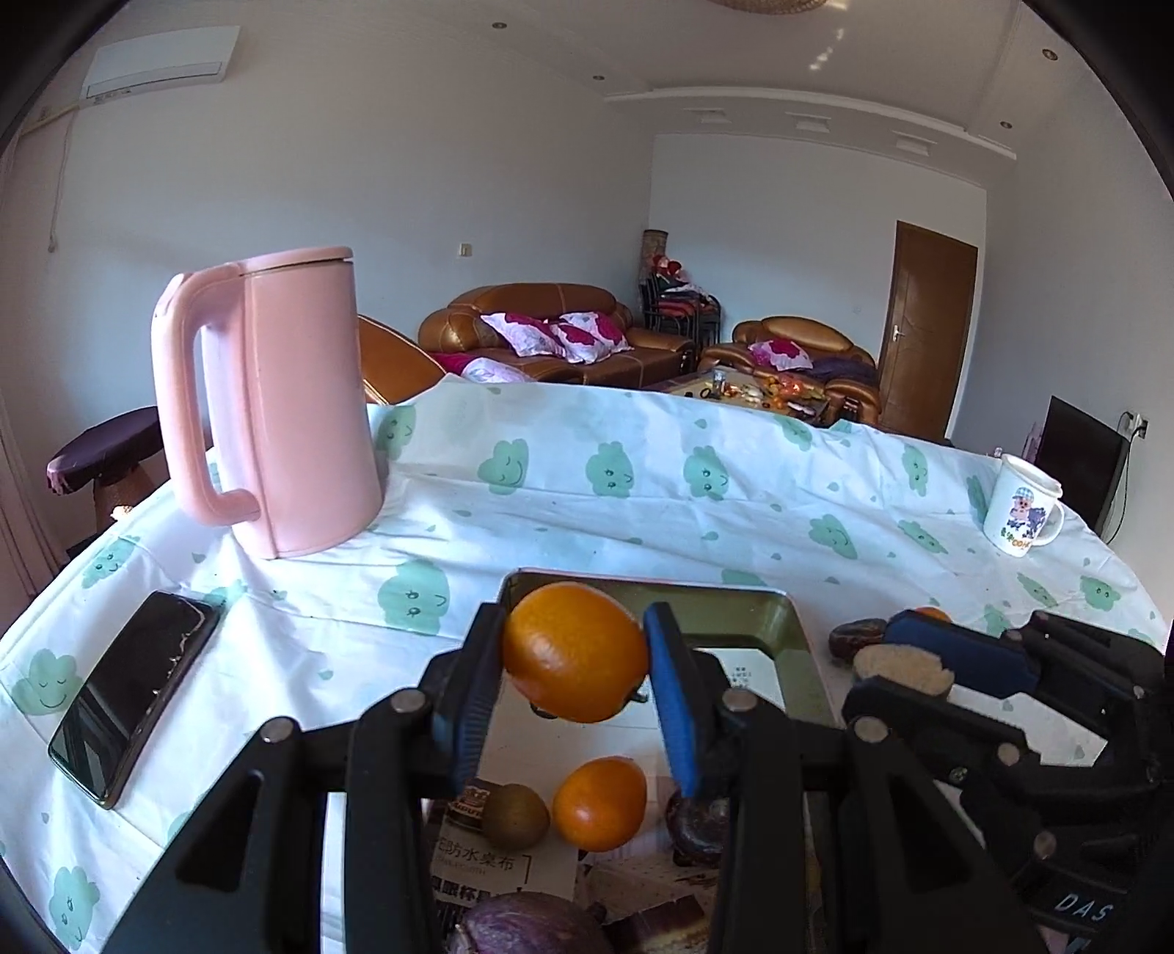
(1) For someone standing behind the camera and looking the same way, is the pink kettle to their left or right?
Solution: left
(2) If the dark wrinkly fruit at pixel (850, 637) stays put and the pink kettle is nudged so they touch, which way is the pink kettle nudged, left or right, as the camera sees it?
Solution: right
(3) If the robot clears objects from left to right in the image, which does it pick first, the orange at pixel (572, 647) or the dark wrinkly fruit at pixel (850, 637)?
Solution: the orange
